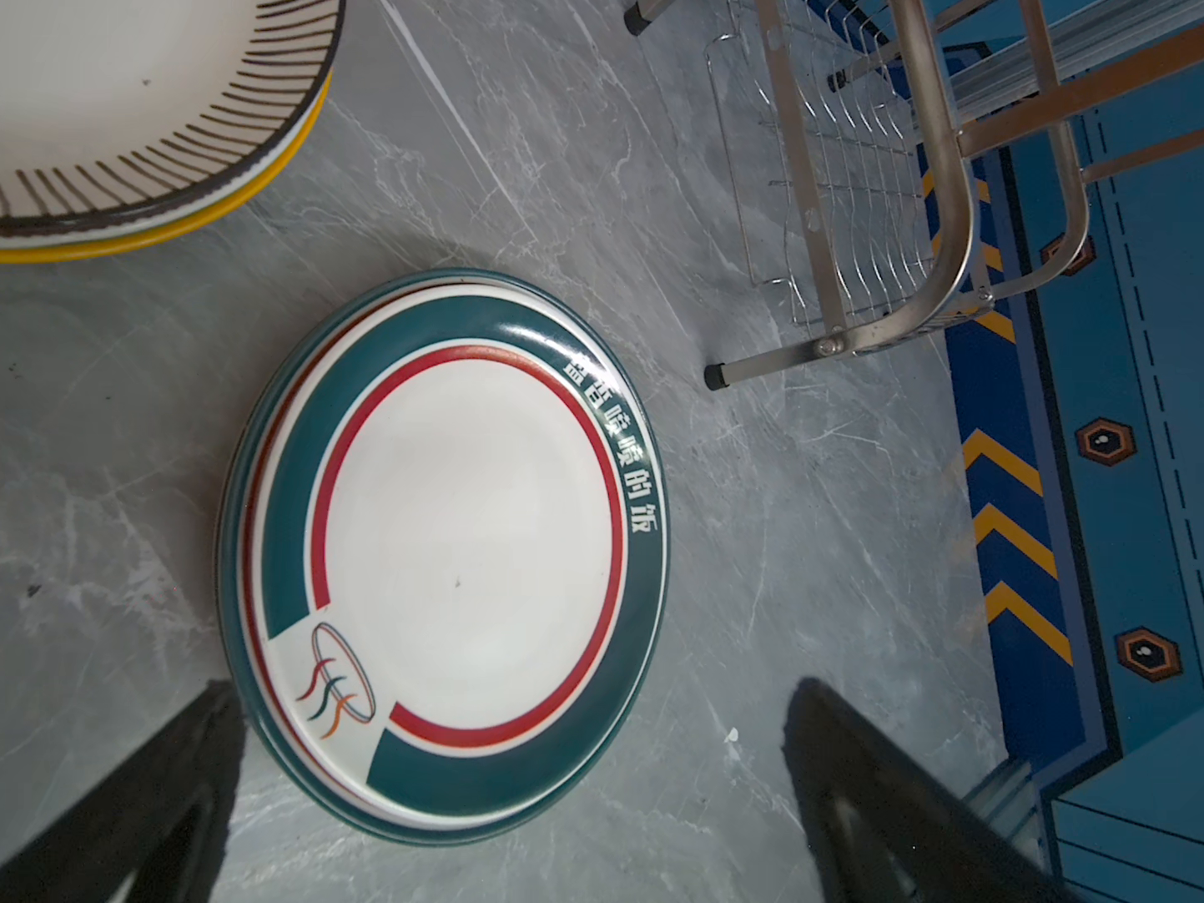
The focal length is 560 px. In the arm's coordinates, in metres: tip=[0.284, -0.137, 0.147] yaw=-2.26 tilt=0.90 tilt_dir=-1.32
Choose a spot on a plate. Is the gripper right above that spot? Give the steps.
Plate: pixel (441, 536)
Going straight down, the gripper lands at: (322, 626)
Offset right in the image ≈ 0.043 m
Offset up in the image ≈ 0.026 m
Image right, in the arm's axes = (cos(yaw), sin(yaw)) = (cos(-2.26), sin(-2.26)) = (-0.636, -0.772)
Image up, in the arm's axes = (-sin(yaw), cos(yaw)) = (0.772, -0.636)
Move = offset right × image right + offset up × image up = 0.043 × (-0.636, -0.772) + 0.026 × (0.772, -0.636) = (-0.007, -0.050) m
New position = tip + move = (0.284, -0.137) + (-0.007, -0.050) = (0.277, -0.187) m
Distance to move = √((-0.007)² + (-0.050)²) = 0.050 m
Lined up (within 0.02 m)? 0.050 ≥ 0.02, so no
